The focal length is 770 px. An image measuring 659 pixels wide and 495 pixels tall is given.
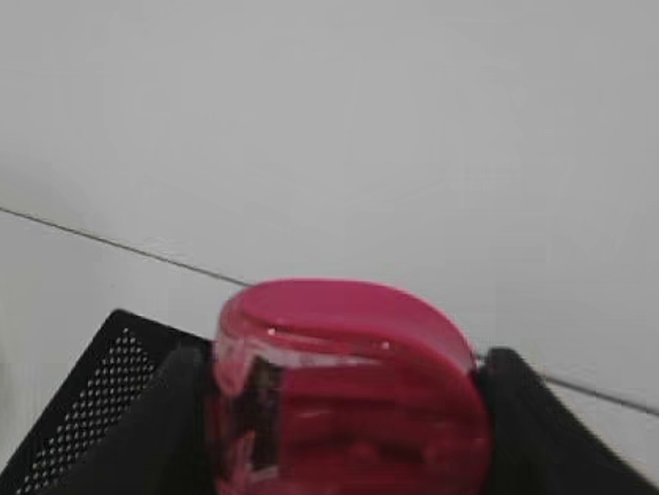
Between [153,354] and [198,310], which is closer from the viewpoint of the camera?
[153,354]

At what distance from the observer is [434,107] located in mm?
395

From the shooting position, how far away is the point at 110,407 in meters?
0.21

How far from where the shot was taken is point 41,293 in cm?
35.3

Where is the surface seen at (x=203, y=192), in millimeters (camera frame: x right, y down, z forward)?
(-61, -27, 377)

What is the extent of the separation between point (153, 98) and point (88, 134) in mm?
39

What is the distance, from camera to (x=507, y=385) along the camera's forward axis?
102 mm

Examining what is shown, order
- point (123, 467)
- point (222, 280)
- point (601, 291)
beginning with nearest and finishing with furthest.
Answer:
point (123, 467)
point (601, 291)
point (222, 280)

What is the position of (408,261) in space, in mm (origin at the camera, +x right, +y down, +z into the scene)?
(35, 6, 339)

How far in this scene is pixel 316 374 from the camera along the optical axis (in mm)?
104

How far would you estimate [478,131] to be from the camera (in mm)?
382

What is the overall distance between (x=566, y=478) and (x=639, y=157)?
0.31 meters

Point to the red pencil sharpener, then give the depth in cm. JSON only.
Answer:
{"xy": [349, 414], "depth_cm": 10.6}

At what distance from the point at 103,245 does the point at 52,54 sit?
15.4 centimetres

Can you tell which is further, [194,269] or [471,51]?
[471,51]

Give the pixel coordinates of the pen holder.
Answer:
(79,450)

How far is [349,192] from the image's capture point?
0.37 meters

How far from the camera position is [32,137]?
413 millimetres

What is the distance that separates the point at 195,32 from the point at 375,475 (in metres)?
0.39
